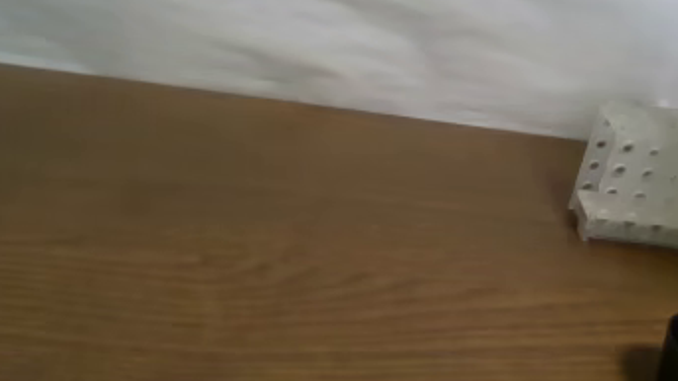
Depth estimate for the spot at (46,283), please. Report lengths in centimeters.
Somewhere near 38.0 cm.
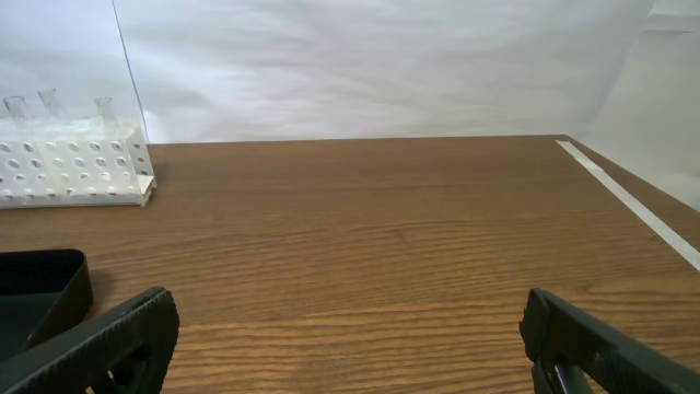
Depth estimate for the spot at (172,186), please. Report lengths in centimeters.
Somewhere near 47.4 cm.
